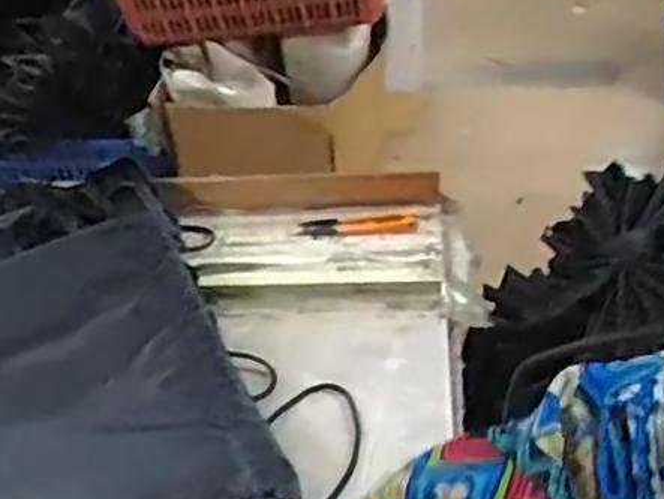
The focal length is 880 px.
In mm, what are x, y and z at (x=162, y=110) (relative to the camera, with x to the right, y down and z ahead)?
(-301, -248, 1574)

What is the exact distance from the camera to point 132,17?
1641 mm

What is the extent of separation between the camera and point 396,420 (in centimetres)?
58.5

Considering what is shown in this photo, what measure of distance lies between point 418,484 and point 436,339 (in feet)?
0.95

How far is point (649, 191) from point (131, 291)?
0.59 metres

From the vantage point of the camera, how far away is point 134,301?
2.053 feet

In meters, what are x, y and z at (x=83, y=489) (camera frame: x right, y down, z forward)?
(-0.145, 0.140, 0.524)

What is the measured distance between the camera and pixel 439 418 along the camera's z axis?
0.58 m

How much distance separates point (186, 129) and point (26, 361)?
1.04m

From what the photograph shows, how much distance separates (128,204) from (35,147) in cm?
94.9

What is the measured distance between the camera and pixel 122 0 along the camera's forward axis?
1607 mm

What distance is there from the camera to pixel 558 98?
2.38 m

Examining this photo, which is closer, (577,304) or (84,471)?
(84,471)

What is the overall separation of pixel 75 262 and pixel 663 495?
434 mm

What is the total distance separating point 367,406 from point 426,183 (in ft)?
0.79

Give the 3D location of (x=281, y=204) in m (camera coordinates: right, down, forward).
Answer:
(-0.045, -0.039, 0.773)

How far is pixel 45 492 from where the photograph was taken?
527 millimetres

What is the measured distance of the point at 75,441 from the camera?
0.56m

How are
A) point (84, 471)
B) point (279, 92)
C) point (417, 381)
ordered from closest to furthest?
point (84, 471) → point (417, 381) → point (279, 92)

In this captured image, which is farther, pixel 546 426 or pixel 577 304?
pixel 577 304

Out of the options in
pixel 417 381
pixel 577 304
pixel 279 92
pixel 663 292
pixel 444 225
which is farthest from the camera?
pixel 279 92

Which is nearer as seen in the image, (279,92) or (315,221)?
(315,221)

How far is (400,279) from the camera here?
695 millimetres
